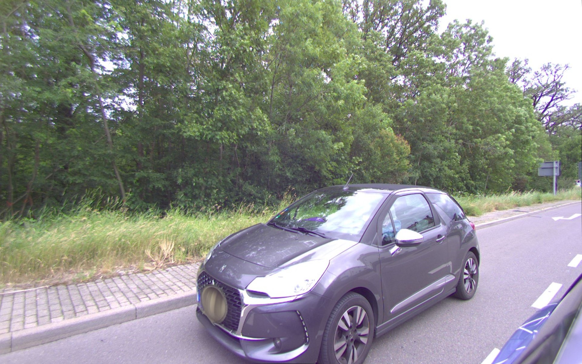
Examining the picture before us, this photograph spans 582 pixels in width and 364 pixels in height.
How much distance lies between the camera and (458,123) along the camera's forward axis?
921 inches

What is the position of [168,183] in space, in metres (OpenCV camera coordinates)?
(-4.81, 0.21, 12.25)

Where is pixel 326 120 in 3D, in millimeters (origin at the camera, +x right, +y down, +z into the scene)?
(2276, -3162, 17145)

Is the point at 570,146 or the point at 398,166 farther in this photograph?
the point at 570,146

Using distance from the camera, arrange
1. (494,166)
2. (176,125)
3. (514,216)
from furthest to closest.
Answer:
(494,166)
(514,216)
(176,125)

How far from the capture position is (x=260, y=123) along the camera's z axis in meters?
11.0

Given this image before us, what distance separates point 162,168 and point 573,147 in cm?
5781

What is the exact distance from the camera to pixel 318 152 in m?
12.7

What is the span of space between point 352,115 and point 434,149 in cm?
770

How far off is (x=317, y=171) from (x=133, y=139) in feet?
26.5

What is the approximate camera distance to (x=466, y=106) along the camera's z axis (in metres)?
26.5

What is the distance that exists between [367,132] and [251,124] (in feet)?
29.4

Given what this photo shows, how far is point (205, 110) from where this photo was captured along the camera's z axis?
10.5 m

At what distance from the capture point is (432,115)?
21.3 metres

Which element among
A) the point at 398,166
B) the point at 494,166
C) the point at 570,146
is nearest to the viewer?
the point at 398,166

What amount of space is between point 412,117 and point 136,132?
19.6 meters

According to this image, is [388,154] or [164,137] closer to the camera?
[164,137]

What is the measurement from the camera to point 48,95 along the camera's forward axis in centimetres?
893

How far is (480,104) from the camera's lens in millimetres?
27808

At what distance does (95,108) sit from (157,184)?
12.7 feet

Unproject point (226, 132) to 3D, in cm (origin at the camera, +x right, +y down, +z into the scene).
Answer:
(-210, -154, 1044)

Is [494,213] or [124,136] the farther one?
[494,213]

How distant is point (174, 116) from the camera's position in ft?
36.7
